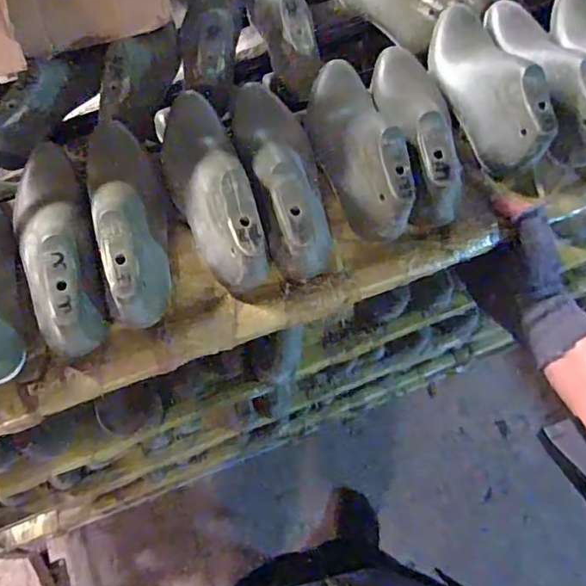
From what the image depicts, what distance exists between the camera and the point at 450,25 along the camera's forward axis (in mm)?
623

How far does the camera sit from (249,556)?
1.346 meters

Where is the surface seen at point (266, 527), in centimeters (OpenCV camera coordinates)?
(-8.6, 56.3, 137.6)

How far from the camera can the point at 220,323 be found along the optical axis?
0.473 m

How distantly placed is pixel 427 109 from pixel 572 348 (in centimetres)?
25.3

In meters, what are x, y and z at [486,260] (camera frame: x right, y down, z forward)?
(0.188, -0.039, 0.579)

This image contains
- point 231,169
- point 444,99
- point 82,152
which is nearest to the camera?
point 231,169

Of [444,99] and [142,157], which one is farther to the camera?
[444,99]

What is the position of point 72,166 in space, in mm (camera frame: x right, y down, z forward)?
(-228, -131, 501)

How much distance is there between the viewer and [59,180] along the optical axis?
48.8cm

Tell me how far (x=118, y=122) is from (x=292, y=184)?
23.1 cm

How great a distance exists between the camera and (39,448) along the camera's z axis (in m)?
0.613

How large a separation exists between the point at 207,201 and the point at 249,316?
11.0 cm

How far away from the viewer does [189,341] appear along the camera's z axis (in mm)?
462

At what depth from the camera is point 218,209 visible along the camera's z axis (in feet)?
1.494

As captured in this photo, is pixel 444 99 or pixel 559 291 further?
pixel 444 99

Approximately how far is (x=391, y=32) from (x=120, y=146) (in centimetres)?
41.9

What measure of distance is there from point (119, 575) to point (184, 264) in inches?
44.25

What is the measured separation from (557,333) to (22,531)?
0.939 meters

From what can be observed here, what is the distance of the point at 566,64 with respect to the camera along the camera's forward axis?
0.561 m

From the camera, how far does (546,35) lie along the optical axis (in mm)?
679

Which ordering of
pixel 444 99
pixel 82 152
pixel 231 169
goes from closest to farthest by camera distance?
1. pixel 231 169
2. pixel 82 152
3. pixel 444 99
